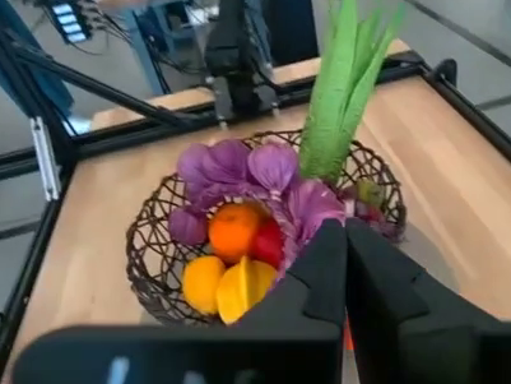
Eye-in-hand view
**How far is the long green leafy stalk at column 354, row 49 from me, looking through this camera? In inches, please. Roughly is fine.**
19 inches.

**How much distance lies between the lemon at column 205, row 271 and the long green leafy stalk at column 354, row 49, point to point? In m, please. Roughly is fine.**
0.31 meters.

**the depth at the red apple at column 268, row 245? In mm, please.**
487 millimeters.

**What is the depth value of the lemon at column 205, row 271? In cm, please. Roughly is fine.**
48 centimeters.

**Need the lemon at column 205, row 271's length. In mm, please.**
64 millimeters.

